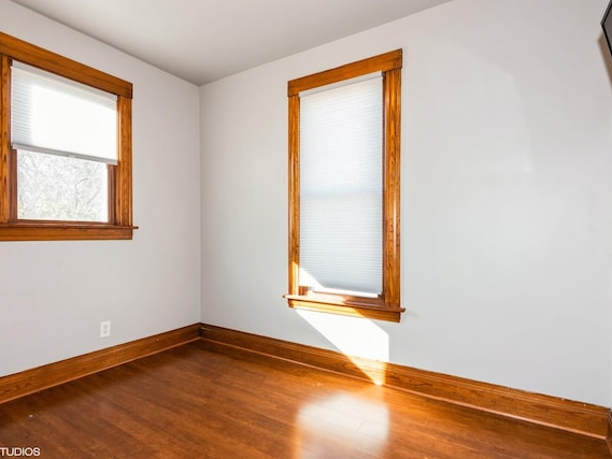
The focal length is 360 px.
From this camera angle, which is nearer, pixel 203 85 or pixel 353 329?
pixel 353 329

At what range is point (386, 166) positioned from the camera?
2.58 metres

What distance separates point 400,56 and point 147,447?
2.87m

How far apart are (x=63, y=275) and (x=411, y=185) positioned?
8.59 feet

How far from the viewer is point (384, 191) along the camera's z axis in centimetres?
261

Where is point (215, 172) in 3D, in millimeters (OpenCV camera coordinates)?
(-920, -579, 3589)

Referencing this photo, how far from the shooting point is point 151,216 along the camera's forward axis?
3.23 m

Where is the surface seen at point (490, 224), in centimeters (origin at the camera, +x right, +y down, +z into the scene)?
(116, -3, 225)

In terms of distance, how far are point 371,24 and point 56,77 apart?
7.66 ft

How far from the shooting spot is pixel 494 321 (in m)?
2.24

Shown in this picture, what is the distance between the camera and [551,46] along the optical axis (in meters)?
2.07

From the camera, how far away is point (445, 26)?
2384mm

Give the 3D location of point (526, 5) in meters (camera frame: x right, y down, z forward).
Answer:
(1.30, -1.32, 2.13)

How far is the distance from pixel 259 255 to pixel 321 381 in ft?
3.99

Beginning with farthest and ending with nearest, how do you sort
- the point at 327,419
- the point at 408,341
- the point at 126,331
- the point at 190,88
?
the point at 190,88, the point at 126,331, the point at 408,341, the point at 327,419

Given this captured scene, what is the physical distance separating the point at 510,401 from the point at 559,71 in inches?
76.8

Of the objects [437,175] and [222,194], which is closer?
[437,175]

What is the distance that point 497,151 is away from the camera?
2220 millimetres

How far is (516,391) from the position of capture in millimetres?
2167

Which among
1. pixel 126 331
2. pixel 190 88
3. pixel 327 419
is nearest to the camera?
pixel 327 419

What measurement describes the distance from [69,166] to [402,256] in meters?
2.60

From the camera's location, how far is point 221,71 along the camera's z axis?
11.1 ft

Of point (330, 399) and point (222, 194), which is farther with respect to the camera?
point (222, 194)
